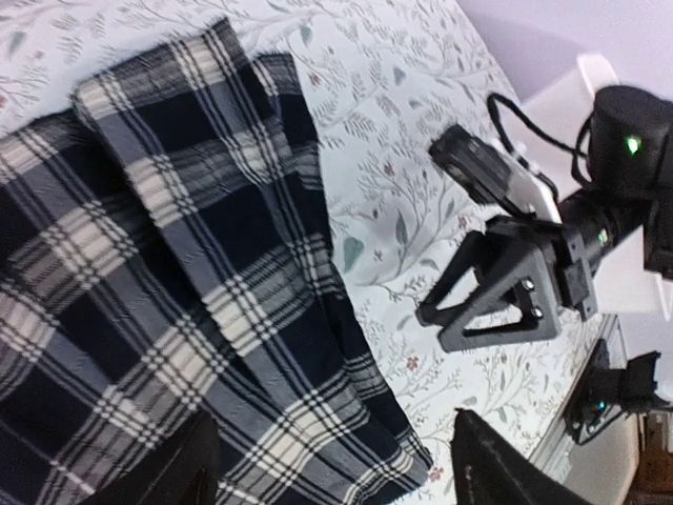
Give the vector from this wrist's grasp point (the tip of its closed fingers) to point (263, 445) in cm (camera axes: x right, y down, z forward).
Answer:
(-4.2, 6.6, 9.5)

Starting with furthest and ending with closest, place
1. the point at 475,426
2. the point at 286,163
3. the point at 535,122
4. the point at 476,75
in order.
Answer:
the point at 476,75, the point at 535,122, the point at 286,163, the point at 475,426

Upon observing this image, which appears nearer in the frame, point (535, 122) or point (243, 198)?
point (243, 198)

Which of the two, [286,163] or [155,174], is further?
[286,163]

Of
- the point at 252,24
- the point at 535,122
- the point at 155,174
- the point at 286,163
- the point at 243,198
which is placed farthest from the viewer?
the point at 535,122

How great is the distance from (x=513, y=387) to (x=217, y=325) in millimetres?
356

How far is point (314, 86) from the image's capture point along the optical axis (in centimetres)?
31.7

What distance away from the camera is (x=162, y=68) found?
0.663 ft

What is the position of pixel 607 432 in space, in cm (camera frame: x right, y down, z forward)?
(54.4, 36.7, 50.2)

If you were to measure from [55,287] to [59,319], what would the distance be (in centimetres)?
1.6

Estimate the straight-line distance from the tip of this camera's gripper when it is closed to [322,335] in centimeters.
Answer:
12.1

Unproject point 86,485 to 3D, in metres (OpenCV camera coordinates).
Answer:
(-0.138, 0.133, 0.137)

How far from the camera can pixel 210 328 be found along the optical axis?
0.622 ft

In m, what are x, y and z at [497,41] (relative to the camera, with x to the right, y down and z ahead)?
(0.311, -0.390, 0.553)

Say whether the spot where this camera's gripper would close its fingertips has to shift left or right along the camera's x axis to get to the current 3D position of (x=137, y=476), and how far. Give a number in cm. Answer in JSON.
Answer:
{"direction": "left", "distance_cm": 4.2}

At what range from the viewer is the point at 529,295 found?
0.651 ft

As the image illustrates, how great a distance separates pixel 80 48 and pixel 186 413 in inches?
11.42

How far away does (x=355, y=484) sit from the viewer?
21.6cm

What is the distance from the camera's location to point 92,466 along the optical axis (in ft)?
0.47

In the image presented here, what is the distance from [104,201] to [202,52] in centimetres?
12.7

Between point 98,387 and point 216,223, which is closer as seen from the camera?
point 98,387

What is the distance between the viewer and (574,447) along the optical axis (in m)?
0.43

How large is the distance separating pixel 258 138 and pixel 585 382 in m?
0.58

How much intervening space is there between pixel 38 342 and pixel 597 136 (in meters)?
0.35

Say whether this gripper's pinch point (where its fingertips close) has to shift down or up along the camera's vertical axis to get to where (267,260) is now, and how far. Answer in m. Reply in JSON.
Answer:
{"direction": "up", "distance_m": 0.044}

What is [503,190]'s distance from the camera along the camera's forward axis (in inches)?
7.84

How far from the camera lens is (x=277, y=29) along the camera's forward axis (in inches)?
12.23
